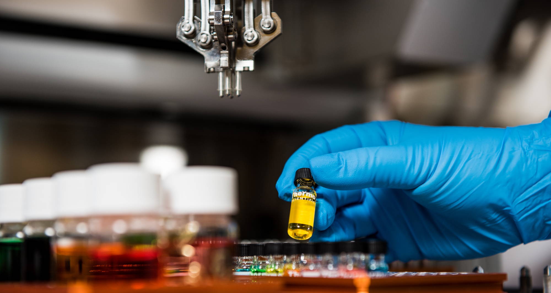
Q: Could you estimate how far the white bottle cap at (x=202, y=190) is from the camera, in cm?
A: 24.3
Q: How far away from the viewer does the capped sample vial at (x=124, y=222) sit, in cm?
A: 23.9
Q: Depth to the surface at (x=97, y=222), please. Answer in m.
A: 0.240
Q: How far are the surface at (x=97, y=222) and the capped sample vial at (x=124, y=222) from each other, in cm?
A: 0.9
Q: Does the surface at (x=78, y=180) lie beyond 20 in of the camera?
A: no
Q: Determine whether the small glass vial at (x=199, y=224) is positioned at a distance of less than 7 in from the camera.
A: no
